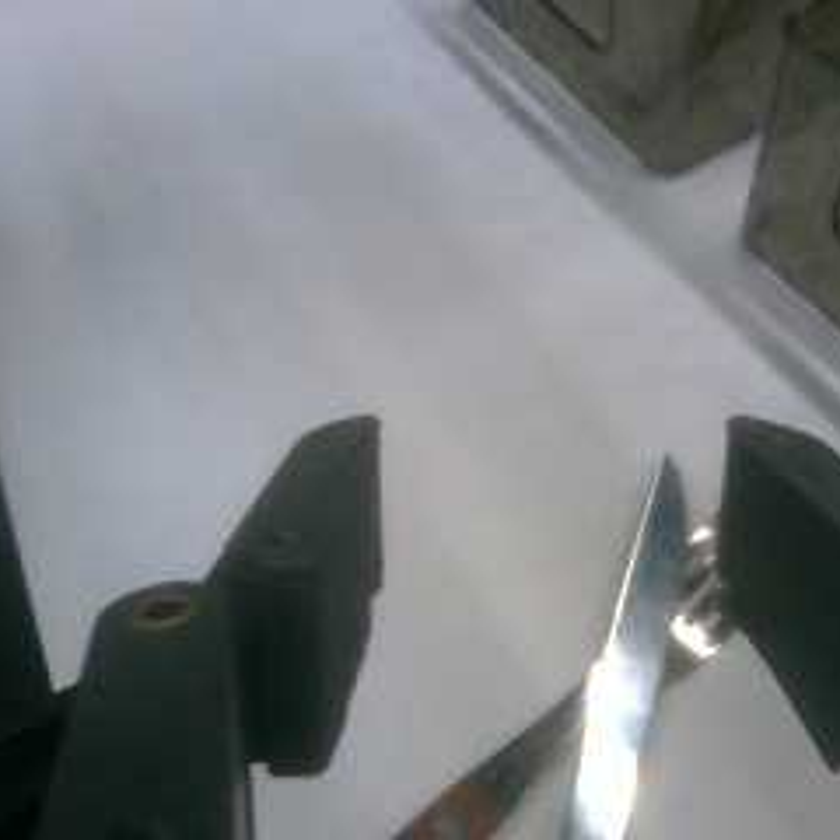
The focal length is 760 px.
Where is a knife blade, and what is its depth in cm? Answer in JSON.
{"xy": [624, 677], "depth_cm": 18.7}
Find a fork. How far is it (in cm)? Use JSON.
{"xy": [481, 789], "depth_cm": 17.1}
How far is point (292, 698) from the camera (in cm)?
7.3
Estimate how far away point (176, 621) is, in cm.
6.6
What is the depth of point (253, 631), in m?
0.070
